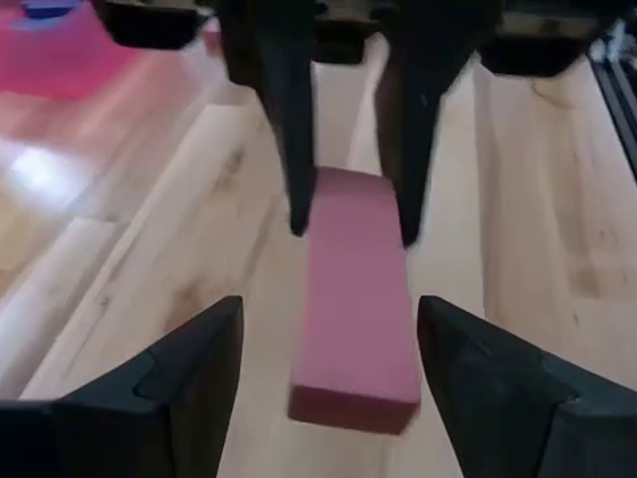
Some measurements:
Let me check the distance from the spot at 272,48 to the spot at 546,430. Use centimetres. Straight line: 11 cm.
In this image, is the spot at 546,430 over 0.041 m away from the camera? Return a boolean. True
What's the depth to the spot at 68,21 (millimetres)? 352 mm or so.
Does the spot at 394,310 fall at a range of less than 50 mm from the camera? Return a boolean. False
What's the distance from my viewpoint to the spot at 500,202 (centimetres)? 28 cm.
